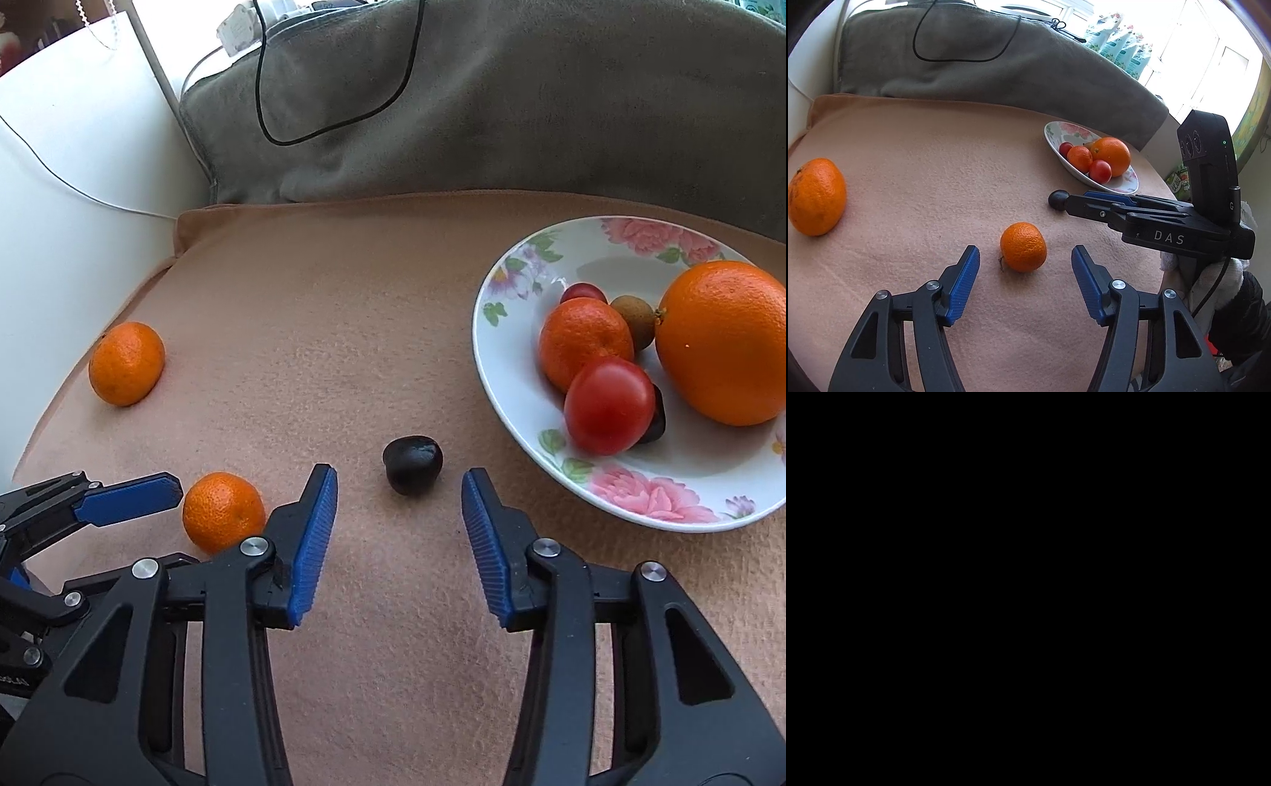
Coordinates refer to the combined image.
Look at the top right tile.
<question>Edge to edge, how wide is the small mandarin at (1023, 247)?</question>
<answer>0.033 m</answer>
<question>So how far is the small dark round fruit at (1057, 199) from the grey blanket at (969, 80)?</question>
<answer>0.241 m</answer>
